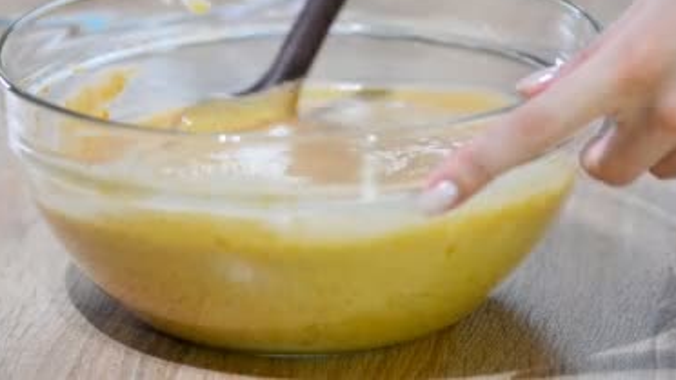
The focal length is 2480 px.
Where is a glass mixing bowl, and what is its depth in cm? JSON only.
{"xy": [277, 188], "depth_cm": 86.3}
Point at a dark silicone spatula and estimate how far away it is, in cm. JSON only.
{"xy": [298, 39], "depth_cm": 102.1}
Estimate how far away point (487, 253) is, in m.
0.890
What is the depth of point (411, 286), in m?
0.880
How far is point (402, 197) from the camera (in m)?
0.864
